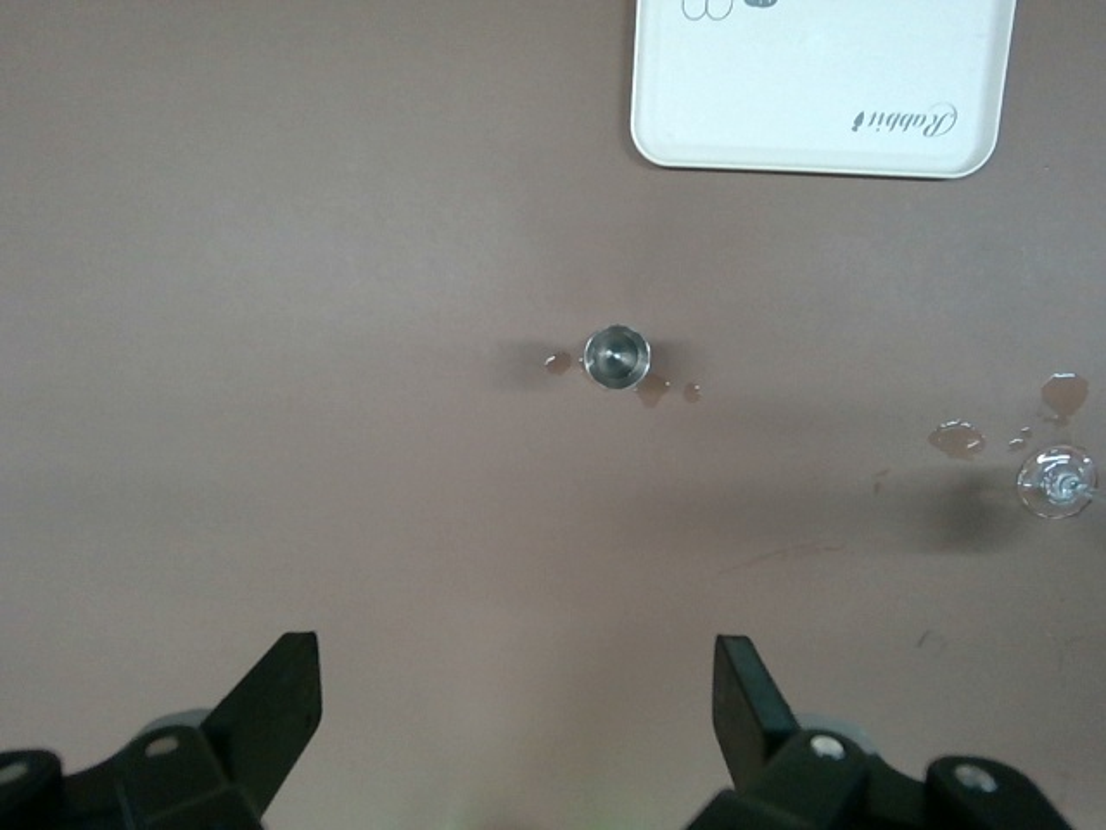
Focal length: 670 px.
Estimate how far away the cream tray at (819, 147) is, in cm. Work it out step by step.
Real size ~ 31.2 cm
Edge pixels: (631, 89), (1003, 89)
Size in the image = 1003 - 631 = 372 px
Depth = focal length * real size / size in the image = 670 * 31.2 / 372 = 56.2 cm
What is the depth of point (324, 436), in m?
0.62
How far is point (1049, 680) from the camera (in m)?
0.64
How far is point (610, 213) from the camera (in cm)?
58.5
